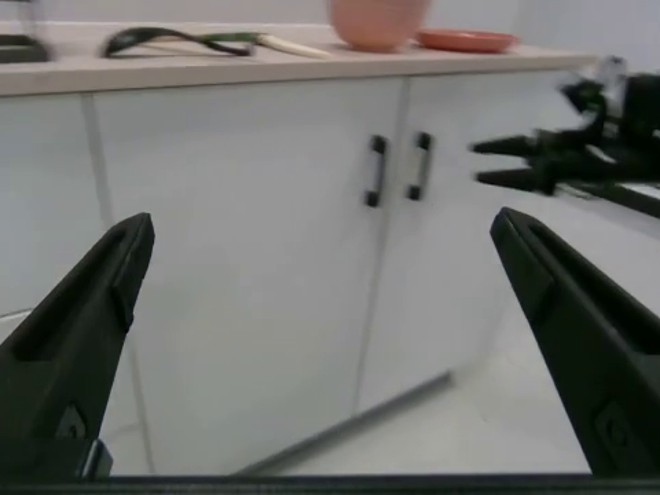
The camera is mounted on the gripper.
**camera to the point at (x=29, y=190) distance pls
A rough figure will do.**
41 cm

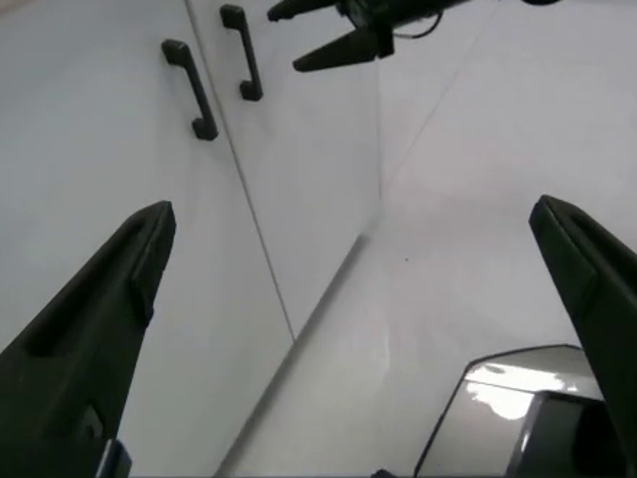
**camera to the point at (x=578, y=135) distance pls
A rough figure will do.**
127 cm

